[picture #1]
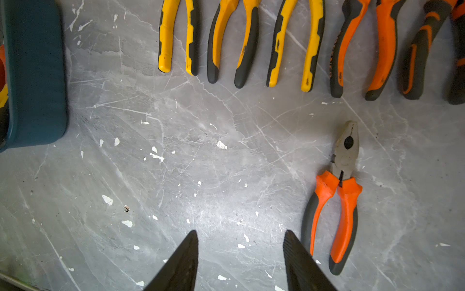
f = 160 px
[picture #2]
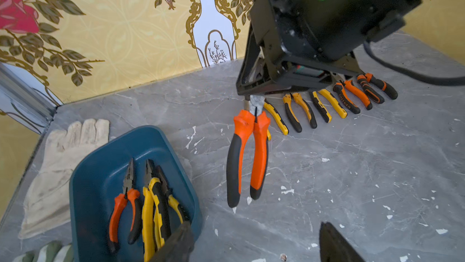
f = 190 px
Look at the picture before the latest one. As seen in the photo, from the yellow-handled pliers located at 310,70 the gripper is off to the left.
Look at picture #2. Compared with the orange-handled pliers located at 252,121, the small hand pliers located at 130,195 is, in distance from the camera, farther.
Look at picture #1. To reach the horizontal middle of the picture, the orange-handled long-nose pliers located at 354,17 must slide left.
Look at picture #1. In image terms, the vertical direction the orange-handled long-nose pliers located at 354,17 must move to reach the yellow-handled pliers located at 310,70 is down.
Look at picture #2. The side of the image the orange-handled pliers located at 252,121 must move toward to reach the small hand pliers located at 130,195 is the left.
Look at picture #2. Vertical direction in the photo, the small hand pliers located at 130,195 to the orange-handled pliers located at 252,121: up.
